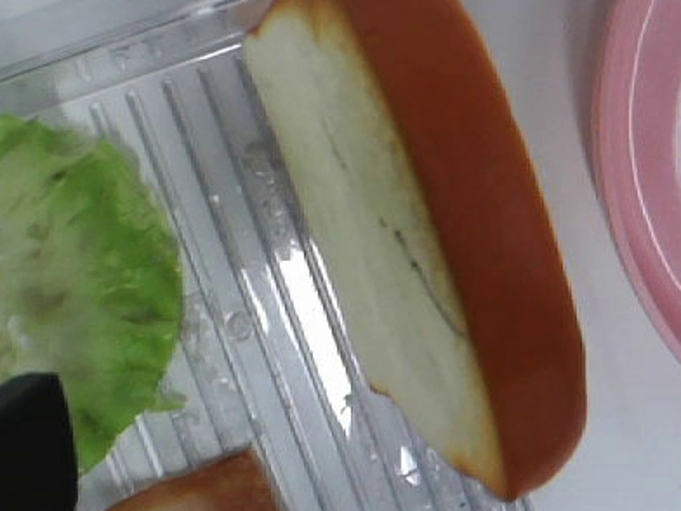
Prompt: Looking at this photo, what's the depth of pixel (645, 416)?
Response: 10.6 in

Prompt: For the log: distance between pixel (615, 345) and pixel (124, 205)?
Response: 6.1 in

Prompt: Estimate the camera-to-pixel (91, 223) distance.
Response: 10.0 in

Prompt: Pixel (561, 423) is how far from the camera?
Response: 5.4 in

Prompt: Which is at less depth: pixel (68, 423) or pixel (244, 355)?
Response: pixel (68, 423)

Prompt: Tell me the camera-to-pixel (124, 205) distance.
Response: 10.0 in

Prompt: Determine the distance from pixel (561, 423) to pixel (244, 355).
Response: 5.8 in

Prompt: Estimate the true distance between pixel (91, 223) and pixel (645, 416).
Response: 7.0 in

